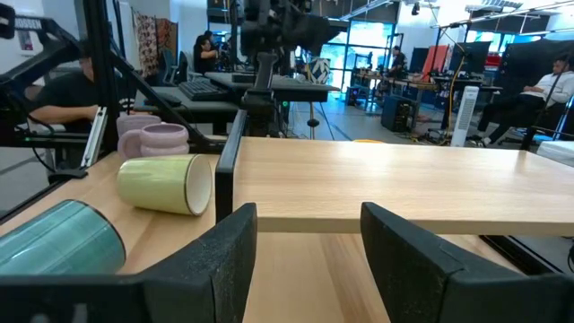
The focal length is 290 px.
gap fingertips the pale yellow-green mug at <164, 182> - 364 mm.
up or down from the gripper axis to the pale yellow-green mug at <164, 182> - Down.
